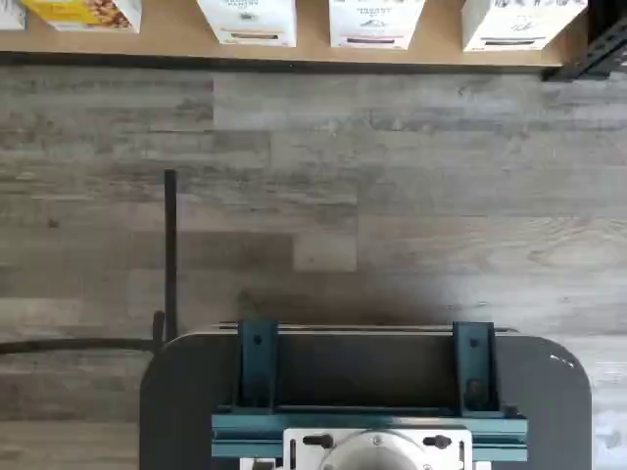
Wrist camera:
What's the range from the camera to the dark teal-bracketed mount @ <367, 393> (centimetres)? 66.0
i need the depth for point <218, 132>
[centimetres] 99.7
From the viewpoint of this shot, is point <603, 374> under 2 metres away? yes
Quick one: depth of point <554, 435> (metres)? 0.658
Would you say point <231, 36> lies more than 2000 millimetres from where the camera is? no
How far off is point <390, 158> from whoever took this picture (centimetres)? 98.8
